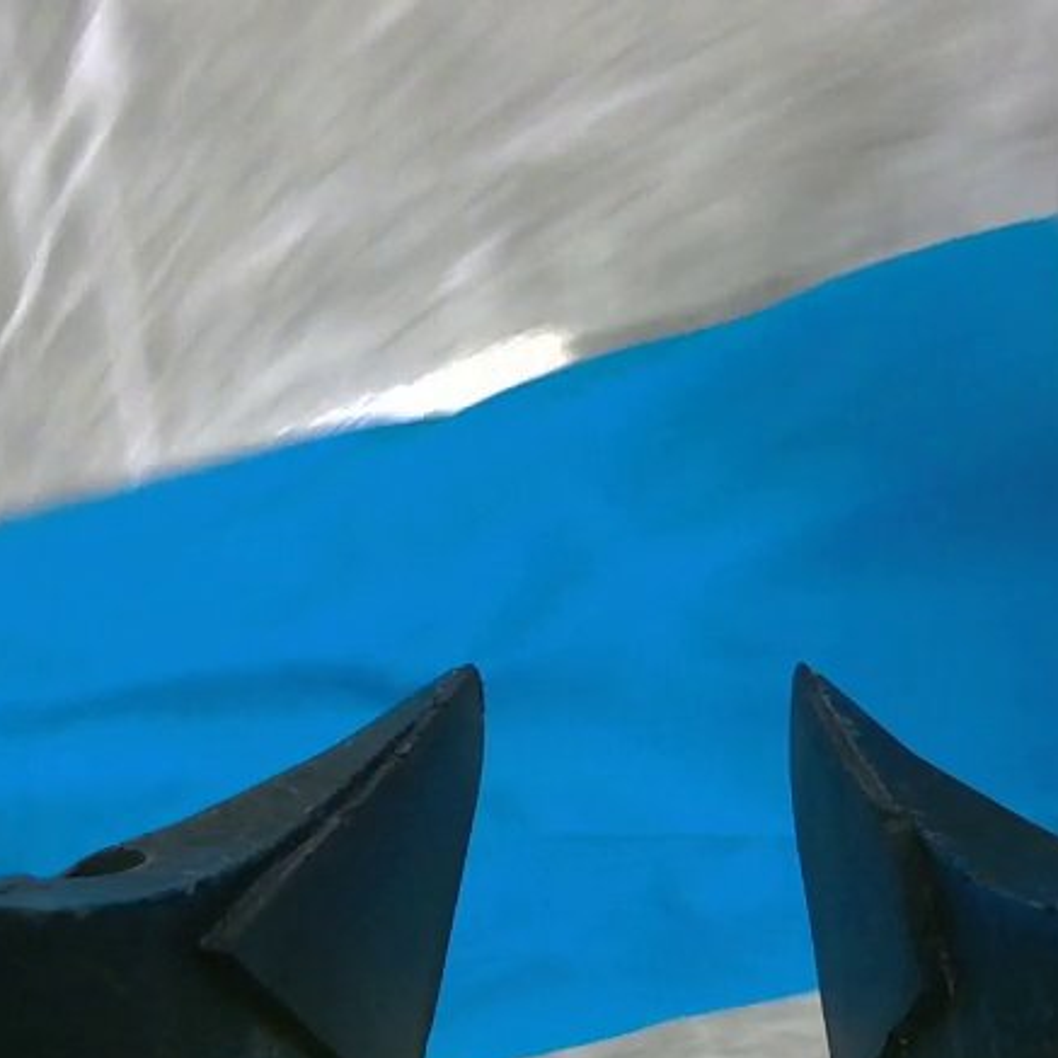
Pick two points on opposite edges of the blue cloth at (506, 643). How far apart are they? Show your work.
Actual span ≈ 17.2 cm
Opposite edges: (445, 421), (614, 1032)
Span in the image = √((614 - 445)² + (1032 - 421)²) = 634 px
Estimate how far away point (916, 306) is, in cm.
20.8
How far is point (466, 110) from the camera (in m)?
0.21
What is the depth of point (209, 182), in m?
0.23
